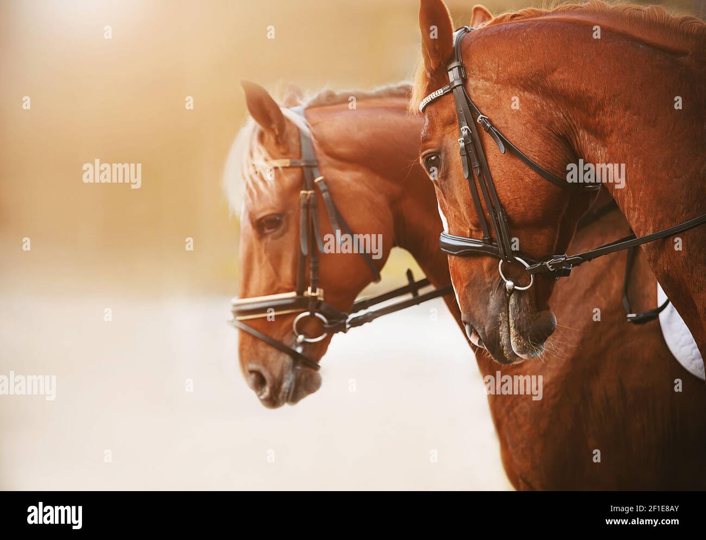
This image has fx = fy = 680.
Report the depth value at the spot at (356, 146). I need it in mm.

approx. 1348 mm

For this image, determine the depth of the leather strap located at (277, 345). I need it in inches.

approx. 52.9 in

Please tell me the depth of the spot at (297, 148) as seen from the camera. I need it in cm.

approx. 134.2 cm

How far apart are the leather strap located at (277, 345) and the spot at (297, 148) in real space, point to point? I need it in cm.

approx. 39.3 cm

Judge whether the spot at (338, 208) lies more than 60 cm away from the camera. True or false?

true

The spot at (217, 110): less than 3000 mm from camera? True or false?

true

